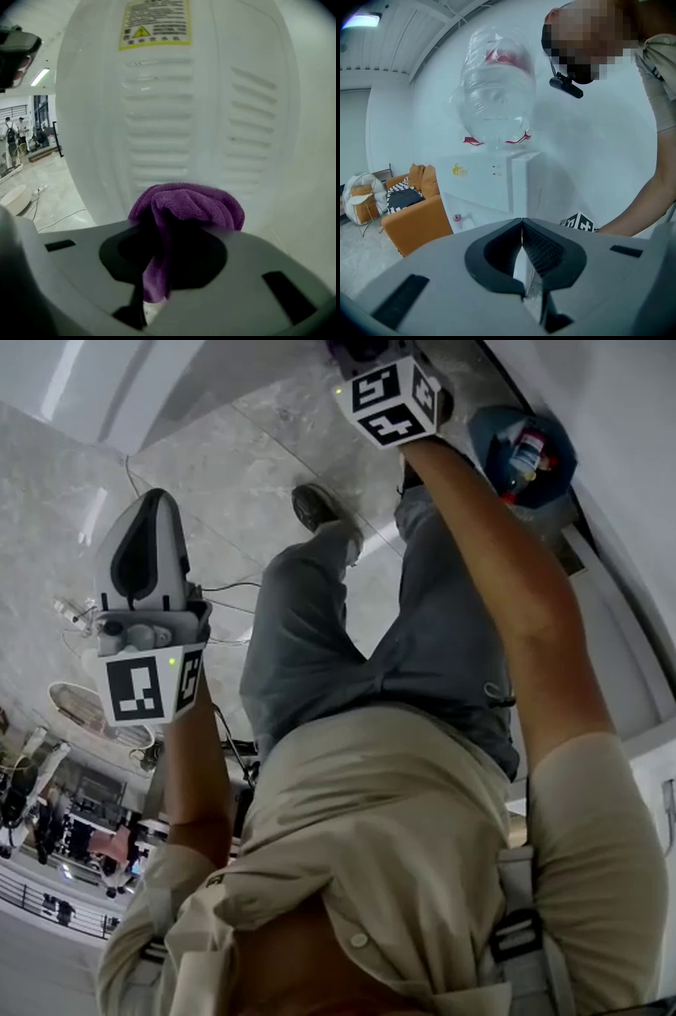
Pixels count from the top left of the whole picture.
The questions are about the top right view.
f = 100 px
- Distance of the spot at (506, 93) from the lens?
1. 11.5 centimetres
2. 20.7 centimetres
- 2.
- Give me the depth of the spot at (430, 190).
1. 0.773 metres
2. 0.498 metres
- 1.
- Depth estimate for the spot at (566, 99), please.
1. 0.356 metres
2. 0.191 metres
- 1.
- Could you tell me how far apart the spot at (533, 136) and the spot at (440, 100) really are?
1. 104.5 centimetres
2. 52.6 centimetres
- 1.
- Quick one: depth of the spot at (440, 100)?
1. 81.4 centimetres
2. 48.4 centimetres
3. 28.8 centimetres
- 1.
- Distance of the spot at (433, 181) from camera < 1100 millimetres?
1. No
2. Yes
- 2.
